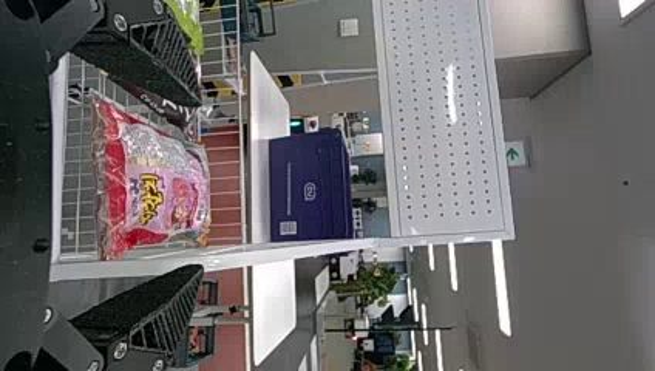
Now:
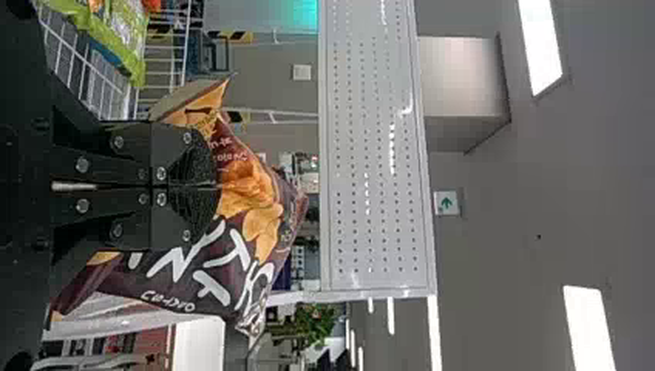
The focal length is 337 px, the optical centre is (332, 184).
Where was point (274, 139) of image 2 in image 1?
[325, 101]
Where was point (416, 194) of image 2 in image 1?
[487, 133]
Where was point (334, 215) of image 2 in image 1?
[400, 162]
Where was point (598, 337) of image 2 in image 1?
out of view
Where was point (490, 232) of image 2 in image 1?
[564, 182]
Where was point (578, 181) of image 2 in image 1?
out of view
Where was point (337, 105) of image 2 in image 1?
[396, 46]
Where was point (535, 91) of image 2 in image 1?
[623, 13]
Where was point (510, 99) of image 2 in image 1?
[589, 27]
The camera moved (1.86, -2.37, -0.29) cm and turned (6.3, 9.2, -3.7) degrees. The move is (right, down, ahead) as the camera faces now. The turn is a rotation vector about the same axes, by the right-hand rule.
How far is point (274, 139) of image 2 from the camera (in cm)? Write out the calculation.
Match in image 1: (325, 101)
Lens distortion: small
Corrected for the turn = (325, 101) rotated by (-6.3, -9.2, 3.7) degrees = (275, 137)
Shift in y = 137 - 139 = -2 px, too small to triangulate
Depth by eye ≈ 287.9 cm
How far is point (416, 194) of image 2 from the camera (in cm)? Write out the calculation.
Match in image 1: (487, 133)
Lens distortion: small
Corrected for the turn = (487, 133) rotated by (-6.3, -9.2, 3.7) degrees = (426, 180)
Shift in y = 180 - 194 = -14 px
Pixels from centre = 180 - 184 = -4 px
Depth = (focal length * move down - pixels from centre * move ahead) / shift = (337 * (-2.37) - (-4) * (-0.29)) / (-14) = (-798.69 - 1.16) / (-14) = -799.85 / (-14) = 57.1 cm
